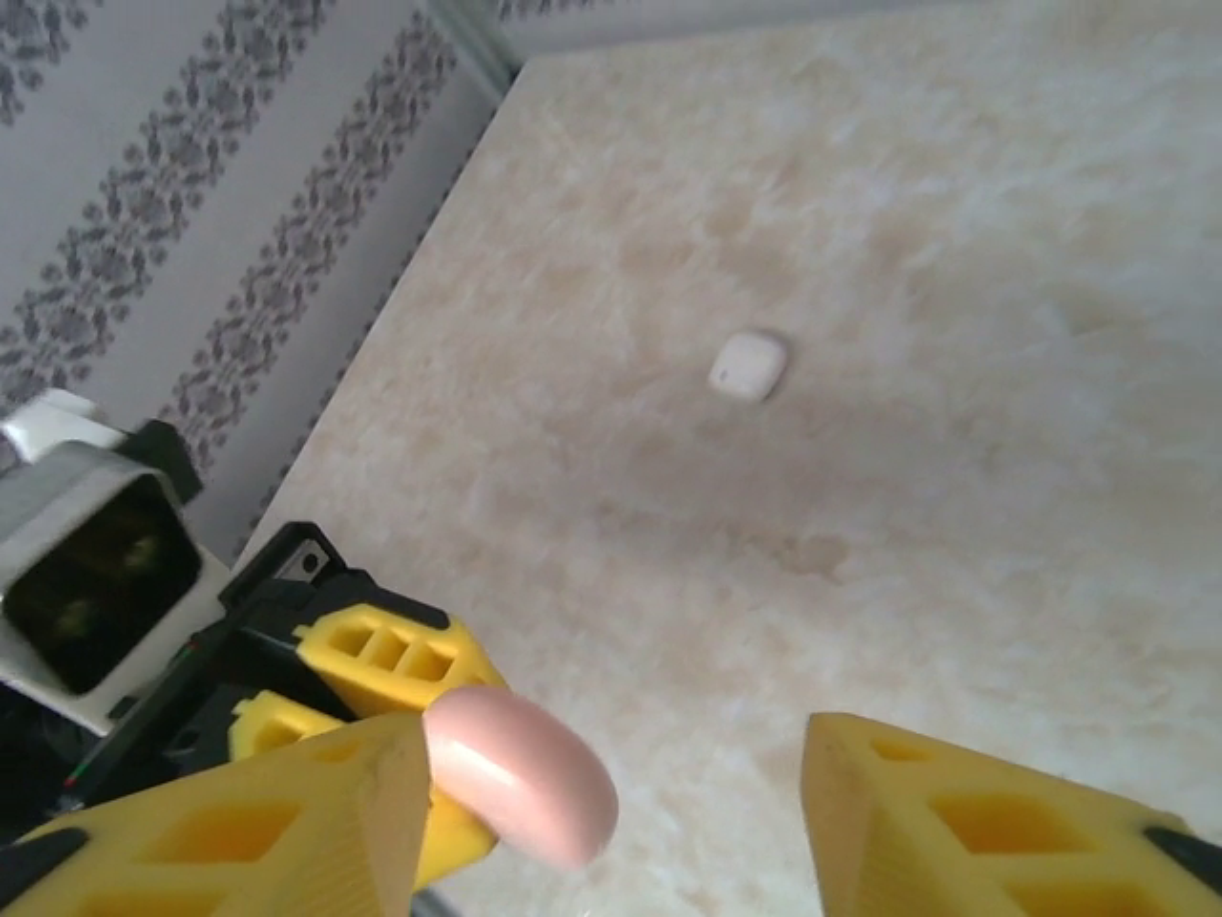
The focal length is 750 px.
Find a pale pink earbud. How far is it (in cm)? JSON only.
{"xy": [506, 759], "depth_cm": 15.2}
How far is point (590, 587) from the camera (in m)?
0.494
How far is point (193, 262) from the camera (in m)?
0.678
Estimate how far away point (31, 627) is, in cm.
14.8
